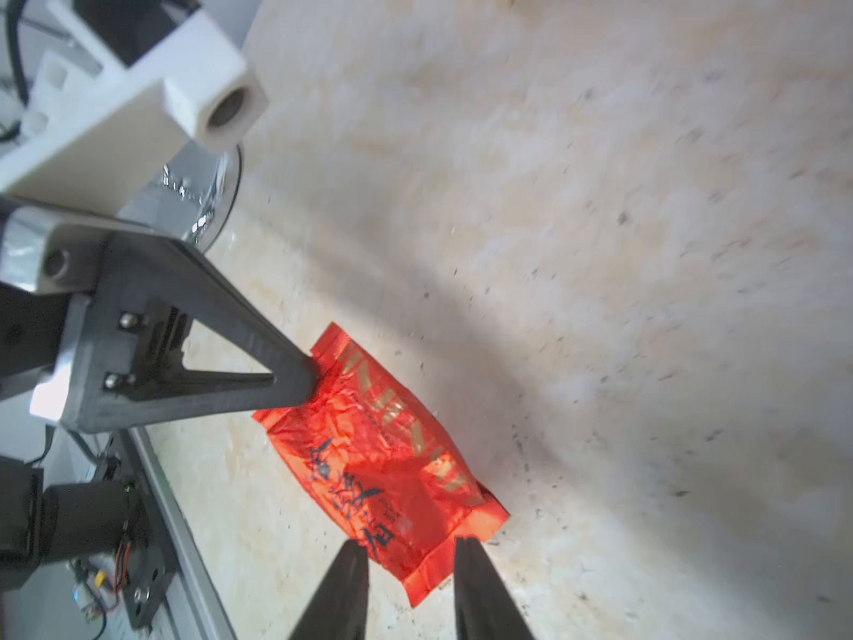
Measured sideways from the fingers, the position of the angled red packet is 0.7 inches to the left.
